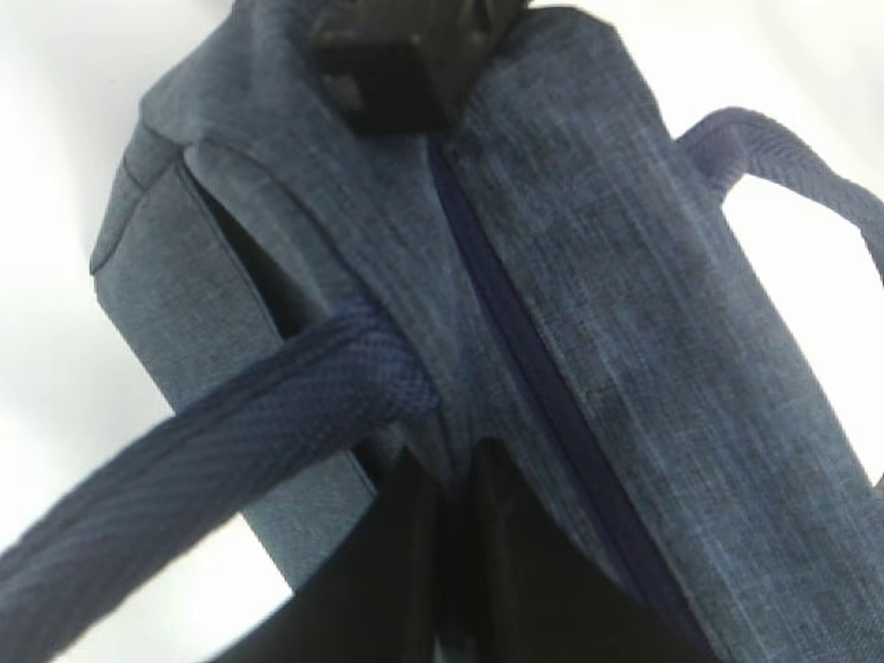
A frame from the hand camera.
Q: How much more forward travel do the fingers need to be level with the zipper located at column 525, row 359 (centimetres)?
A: ~1.1 centimeters.
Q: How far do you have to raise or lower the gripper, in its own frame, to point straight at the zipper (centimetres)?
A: Up 2.4 centimeters.
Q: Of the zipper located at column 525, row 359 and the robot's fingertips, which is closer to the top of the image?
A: The zipper located at column 525, row 359.
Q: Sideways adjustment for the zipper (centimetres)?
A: Right 1.2 centimeters.
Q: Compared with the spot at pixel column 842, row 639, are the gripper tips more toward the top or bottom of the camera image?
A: Top.
